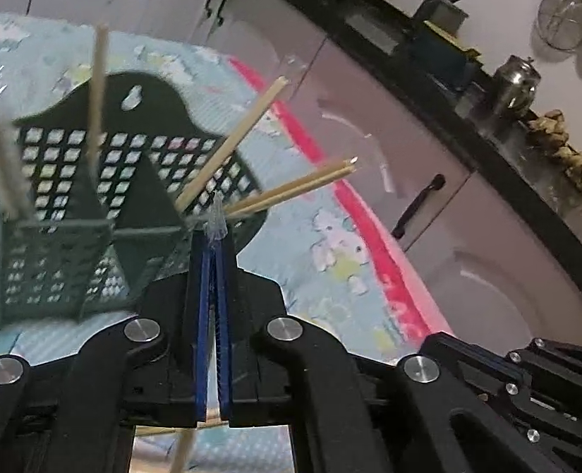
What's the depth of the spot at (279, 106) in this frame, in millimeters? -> Roughly 728 mm
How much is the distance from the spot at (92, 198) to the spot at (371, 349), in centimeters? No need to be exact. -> Roughly 31 cm
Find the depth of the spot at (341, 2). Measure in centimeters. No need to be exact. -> Roughly 93 cm
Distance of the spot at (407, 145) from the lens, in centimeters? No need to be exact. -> Roughly 68 cm
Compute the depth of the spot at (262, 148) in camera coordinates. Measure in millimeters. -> Roughly 581 mm
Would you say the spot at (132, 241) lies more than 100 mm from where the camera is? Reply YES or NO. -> YES
